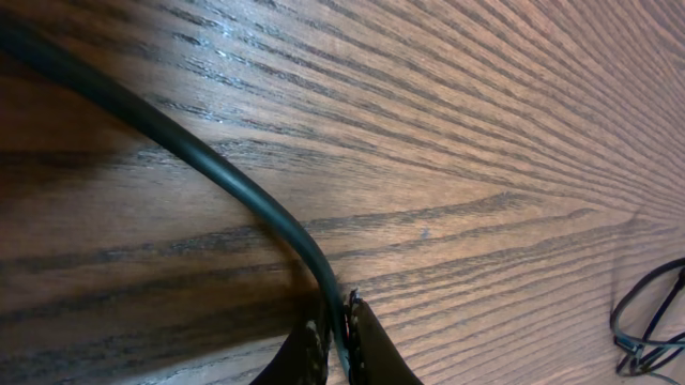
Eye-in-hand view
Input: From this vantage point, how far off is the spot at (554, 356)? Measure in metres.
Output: 0.228
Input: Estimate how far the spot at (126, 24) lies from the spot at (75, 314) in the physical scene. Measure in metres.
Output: 0.053
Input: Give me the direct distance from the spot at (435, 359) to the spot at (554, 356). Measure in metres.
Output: 0.138
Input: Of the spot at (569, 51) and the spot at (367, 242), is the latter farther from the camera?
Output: no
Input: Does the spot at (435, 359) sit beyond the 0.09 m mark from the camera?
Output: yes
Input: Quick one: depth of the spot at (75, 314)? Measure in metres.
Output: 0.065
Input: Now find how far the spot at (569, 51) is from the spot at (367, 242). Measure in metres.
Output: 0.099
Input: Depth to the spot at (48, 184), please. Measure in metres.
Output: 0.056
